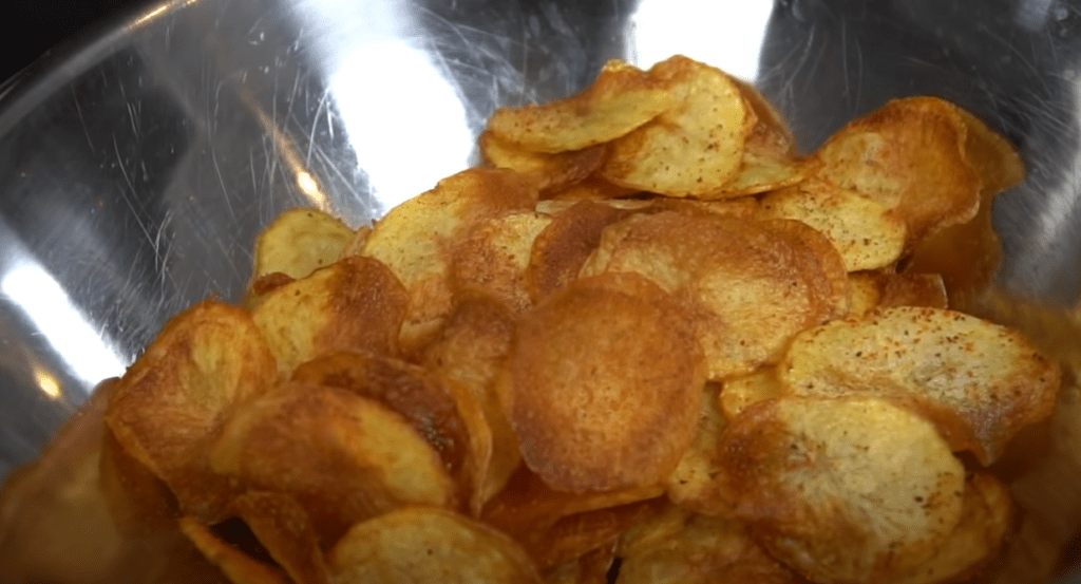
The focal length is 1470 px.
The vector from point 403,432 to the potato chip near 931,372 has a length of 12 cm.
The distance between the lens and the round chip slice near 605,384 is 31 cm.
Measured in 3D, the distance from point 317,79 to the round chip slice near 605,384 is 14 cm.
From where the picture was taken, the potato chip near 931,372 is about 32 cm away.
Straight-line distance, point 804,175 to point 668,343: 7 cm.
